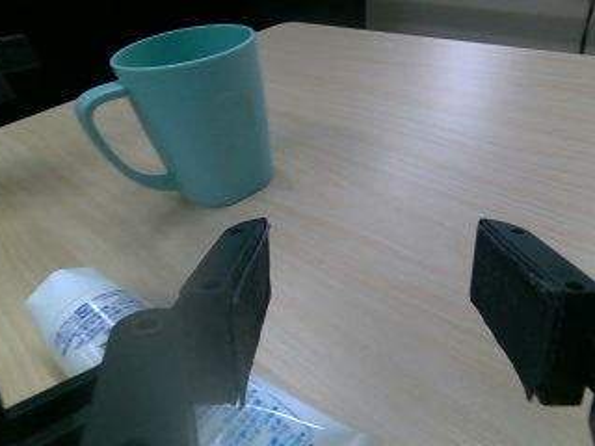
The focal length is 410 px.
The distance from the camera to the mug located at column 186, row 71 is 21.9 centimeters.
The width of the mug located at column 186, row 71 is 10.6 centimeters.
